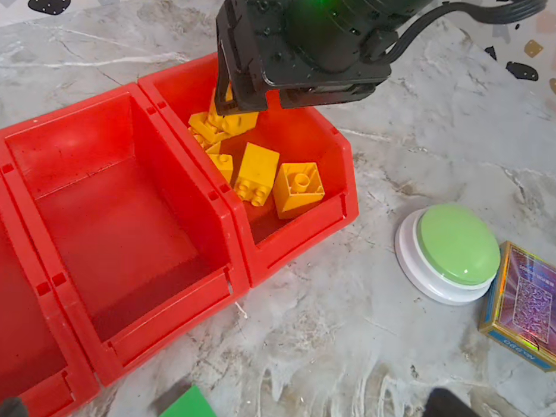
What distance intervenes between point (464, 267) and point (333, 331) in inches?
4.80

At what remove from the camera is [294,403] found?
0.305 m

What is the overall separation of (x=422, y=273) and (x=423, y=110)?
21.5cm

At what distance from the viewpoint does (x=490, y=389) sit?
35.1cm

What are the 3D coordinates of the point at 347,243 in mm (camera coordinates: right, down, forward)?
(62, 30, 386)

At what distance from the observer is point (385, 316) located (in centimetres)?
35.9

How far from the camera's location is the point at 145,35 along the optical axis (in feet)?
1.510

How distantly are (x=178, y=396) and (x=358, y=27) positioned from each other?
0.253 meters

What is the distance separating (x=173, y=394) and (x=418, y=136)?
0.363 metres

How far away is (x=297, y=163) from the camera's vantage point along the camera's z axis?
35.9 cm

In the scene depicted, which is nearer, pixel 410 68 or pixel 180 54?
pixel 180 54

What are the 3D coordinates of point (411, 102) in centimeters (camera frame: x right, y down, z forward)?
(15.8, -12.1, 50.8)

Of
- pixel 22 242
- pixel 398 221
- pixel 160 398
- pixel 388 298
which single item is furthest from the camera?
pixel 398 221

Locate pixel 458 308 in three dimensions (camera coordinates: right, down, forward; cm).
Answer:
(15.5, 8.1, 38.0)

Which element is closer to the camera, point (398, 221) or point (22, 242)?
point (22, 242)

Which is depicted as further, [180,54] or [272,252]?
[180,54]

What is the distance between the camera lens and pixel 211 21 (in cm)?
50.1

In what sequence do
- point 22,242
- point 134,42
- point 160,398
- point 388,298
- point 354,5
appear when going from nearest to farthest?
point 354,5 < point 22,242 < point 160,398 < point 388,298 < point 134,42

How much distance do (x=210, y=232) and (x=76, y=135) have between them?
0.134m

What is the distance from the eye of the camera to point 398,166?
0.448m

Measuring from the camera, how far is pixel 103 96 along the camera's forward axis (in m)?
0.301

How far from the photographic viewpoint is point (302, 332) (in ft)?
1.090

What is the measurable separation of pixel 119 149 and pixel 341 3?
23.4 centimetres
